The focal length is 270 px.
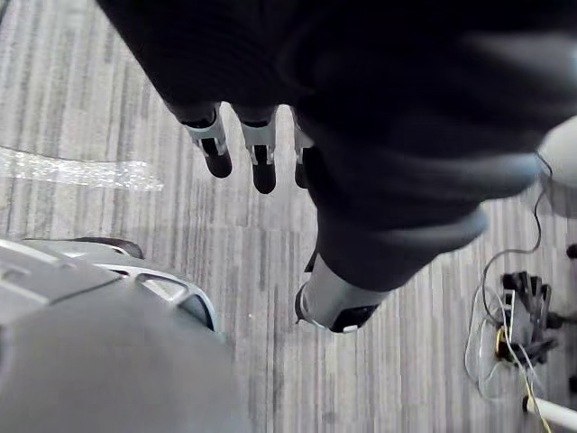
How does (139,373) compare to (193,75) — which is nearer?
(193,75)

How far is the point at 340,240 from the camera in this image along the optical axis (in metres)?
0.086

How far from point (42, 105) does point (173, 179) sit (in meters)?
0.238

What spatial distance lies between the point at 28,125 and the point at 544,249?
5.120ft

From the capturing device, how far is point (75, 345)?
112 millimetres

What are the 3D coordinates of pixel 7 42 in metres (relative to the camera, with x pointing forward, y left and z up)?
(0.449, 0.490, 0.311)

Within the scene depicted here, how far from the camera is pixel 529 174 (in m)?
0.067

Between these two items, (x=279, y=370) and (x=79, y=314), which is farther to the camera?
(x=279, y=370)

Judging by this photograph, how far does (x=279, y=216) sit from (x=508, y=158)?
0.565 meters

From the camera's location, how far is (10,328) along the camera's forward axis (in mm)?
102

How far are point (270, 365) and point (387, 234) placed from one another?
616 millimetres

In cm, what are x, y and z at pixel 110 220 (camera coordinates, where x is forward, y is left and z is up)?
(49.7, 33.6, 0.9)

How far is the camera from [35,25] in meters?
0.464

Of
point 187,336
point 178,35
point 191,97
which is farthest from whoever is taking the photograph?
point 187,336

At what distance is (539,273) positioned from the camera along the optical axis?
40.89 inches

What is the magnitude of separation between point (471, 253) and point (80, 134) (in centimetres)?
106.8

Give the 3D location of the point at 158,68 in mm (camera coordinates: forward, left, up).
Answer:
(78, 39, 45)

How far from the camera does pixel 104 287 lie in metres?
0.148

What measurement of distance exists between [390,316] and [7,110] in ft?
3.012

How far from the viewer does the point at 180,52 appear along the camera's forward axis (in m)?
0.072

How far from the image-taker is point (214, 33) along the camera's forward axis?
66 millimetres

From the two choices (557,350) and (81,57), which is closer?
(81,57)

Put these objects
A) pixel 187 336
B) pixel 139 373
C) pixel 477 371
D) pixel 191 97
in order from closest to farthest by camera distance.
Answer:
pixel 191 97, pixel 139 373, pixel 187 336, pixel 477 371
